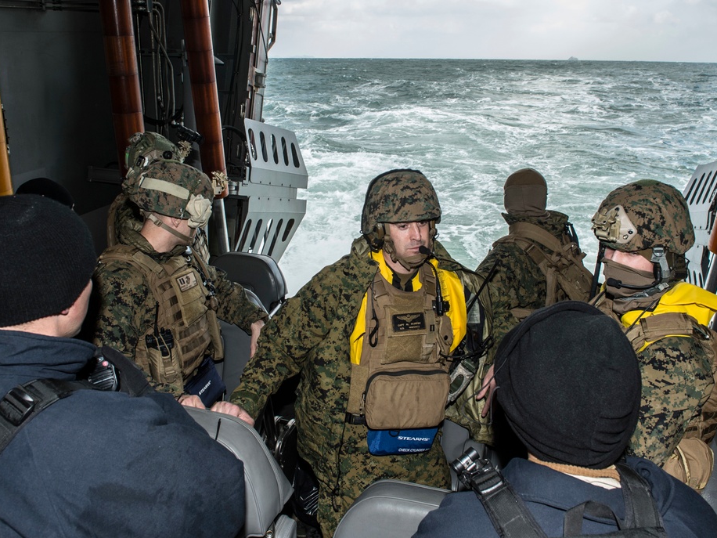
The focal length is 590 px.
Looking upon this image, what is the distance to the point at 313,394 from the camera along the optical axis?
7.08ft

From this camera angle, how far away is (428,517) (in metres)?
1.04

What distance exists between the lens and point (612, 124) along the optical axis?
51.1 feet

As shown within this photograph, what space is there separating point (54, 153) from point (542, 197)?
12.1 feet

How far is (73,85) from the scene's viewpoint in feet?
15.9

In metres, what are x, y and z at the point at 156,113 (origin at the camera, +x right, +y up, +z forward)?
(-2.01, 1.54, 5.83)

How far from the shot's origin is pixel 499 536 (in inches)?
35.6

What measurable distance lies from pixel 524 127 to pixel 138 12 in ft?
38.0

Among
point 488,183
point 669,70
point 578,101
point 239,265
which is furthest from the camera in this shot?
point 669,70

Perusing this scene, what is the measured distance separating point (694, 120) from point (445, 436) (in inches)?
683

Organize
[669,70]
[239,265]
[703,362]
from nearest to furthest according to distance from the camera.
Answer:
1. [703,362]
2. [239,265]
3. [669,70]

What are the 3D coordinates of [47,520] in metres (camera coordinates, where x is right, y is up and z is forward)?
(-0.53, -0.43, 1.00)

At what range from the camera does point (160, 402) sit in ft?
4.08

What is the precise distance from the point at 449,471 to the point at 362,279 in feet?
2.77

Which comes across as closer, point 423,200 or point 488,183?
point 423,200

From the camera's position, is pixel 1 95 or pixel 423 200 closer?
pixel 423 200

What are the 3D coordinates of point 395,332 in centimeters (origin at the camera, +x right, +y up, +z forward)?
(13, -22, 208)

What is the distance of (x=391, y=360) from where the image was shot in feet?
6.82

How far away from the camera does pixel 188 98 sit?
5174 millimetres

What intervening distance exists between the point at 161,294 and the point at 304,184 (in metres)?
4.19

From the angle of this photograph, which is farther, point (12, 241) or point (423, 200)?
point (423, 200)

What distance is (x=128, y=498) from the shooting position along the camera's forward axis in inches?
41.3

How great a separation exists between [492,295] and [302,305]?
76cm
